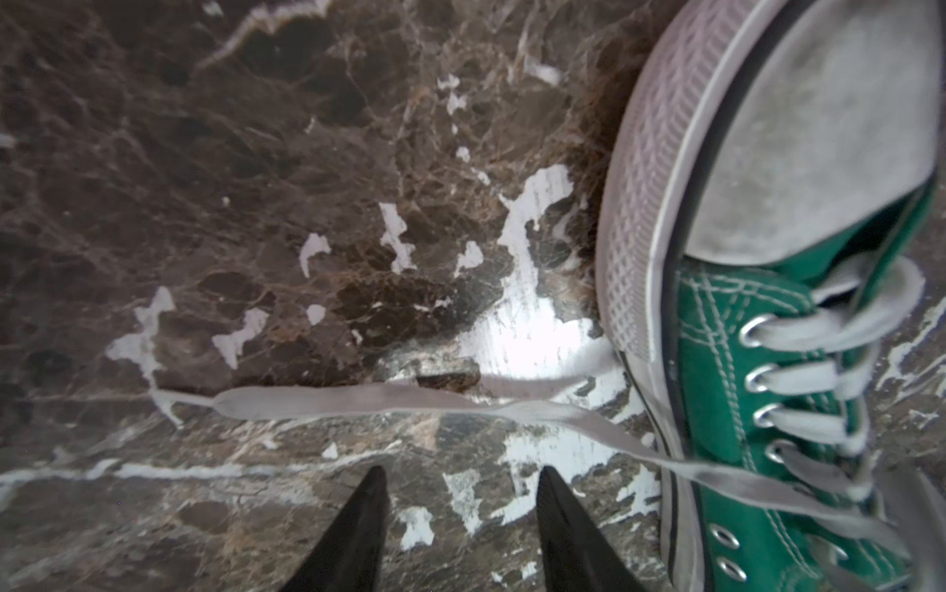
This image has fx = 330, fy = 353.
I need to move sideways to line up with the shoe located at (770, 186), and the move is 6.7 cm to the right.
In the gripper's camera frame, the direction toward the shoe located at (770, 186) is up.
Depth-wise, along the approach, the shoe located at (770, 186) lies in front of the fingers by 1.0 cm.
